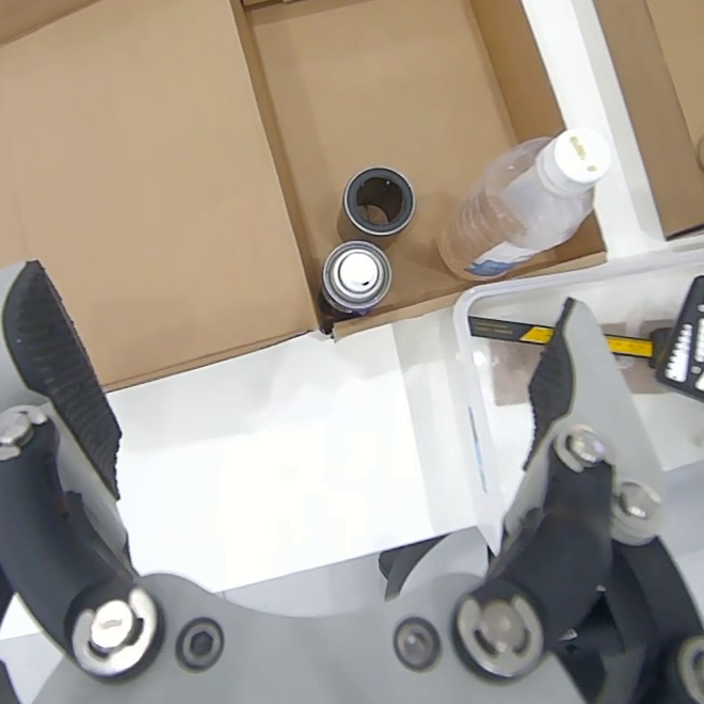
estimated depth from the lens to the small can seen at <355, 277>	319 mm
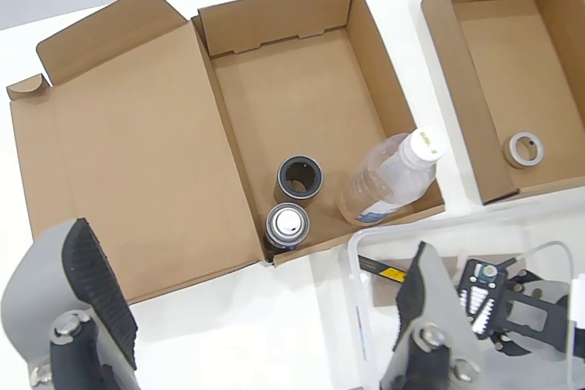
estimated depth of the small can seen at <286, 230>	320 mm
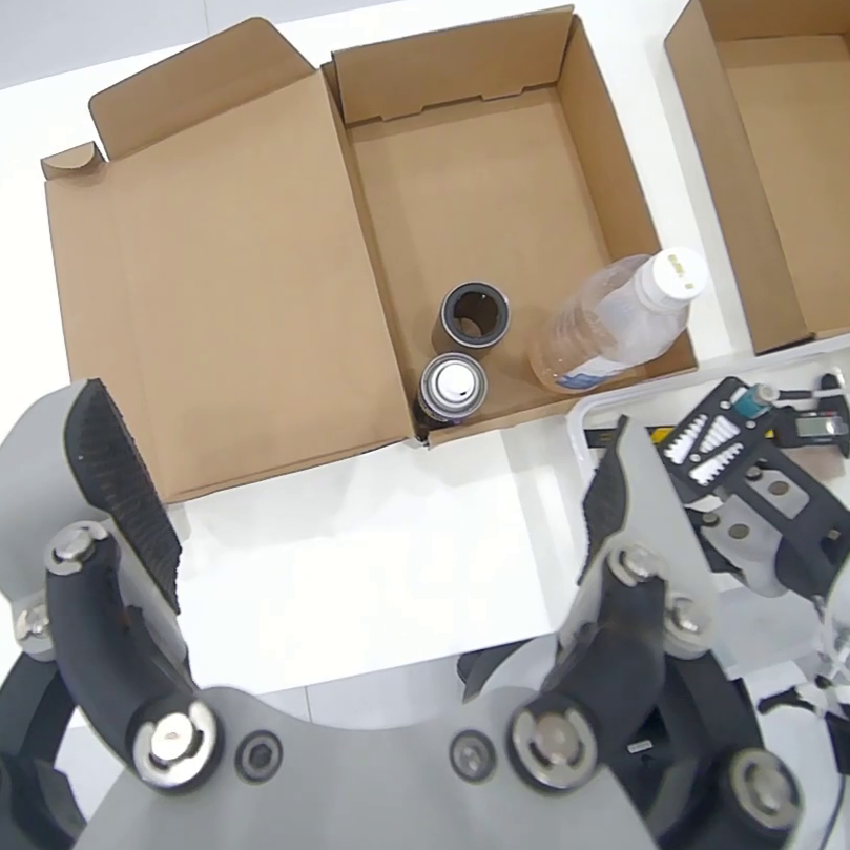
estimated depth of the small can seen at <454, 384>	327 mm
